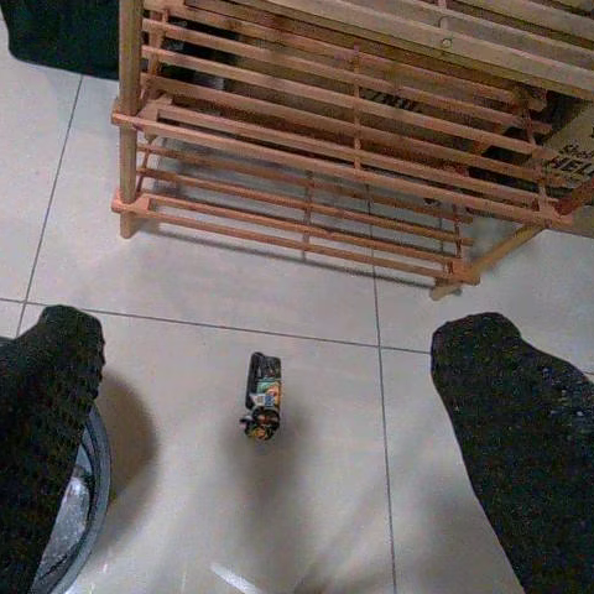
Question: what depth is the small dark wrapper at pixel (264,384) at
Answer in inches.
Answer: 27.5 in.

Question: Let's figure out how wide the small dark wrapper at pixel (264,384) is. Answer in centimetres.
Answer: 4.6 cm.

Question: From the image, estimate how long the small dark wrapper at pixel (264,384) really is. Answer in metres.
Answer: 0.115 m.

